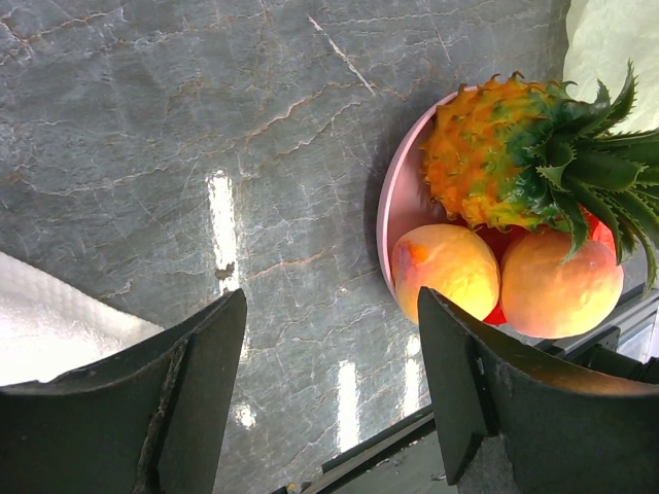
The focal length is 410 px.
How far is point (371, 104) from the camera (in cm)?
28.0
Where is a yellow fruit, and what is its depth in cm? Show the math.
Location: (443, 257)
Edge pixels: (393, 275), (498, 270)
Apparent size = sqrt((498 - 393)^2 + (275 - 270)^2) = 105 px
Actual size ≈ 6.9 cm
Depth = focal length * actual size / apparent size = 410 * 6.9 / 105 = 26.9 cm
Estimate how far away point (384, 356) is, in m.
0.348
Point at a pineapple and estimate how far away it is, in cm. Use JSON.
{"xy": [522, 154], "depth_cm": 22.2}
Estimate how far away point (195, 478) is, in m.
0.095
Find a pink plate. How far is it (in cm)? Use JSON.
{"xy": [406, 210], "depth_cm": 31.3}
